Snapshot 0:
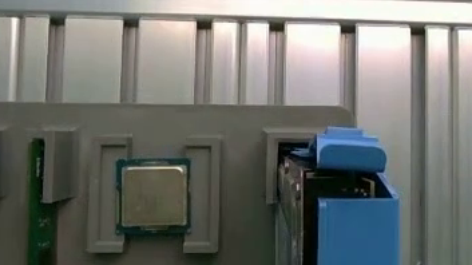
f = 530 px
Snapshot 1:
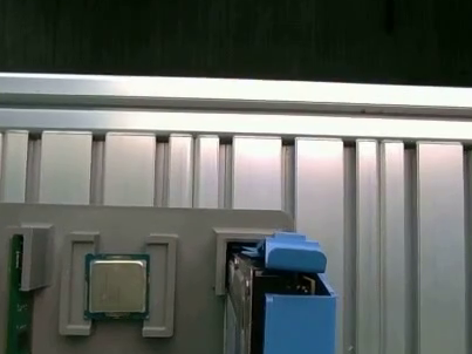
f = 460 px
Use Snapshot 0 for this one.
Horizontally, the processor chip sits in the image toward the left.
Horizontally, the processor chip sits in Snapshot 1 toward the left.
